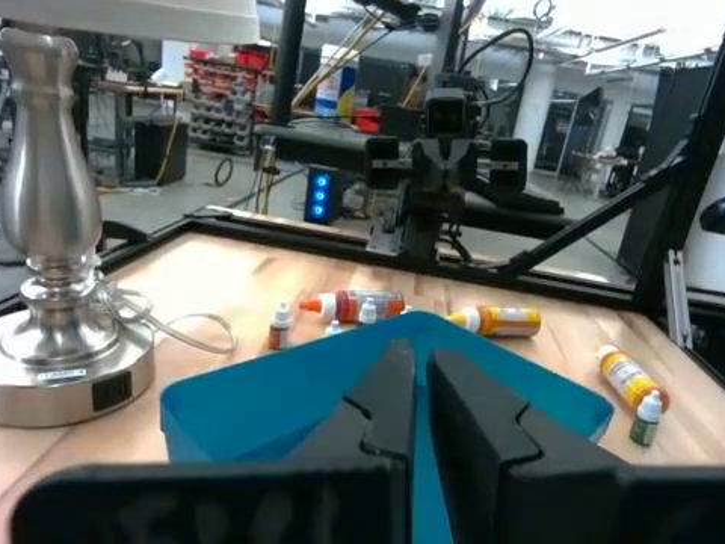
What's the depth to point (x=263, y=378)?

It's roughly 331 mm from the lens.

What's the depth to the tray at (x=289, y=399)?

It's roughly 347 mm from the lens.

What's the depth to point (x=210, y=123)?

It's roughly 4375 mm from the lens.

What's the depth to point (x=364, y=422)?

It's roughly 68 mm from the lens.

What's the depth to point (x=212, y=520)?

It's roughly 36 mm from the lens.

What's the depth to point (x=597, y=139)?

It's roughly 4096 mm from the lens.

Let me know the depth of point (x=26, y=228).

Its depth is about 346 mm.

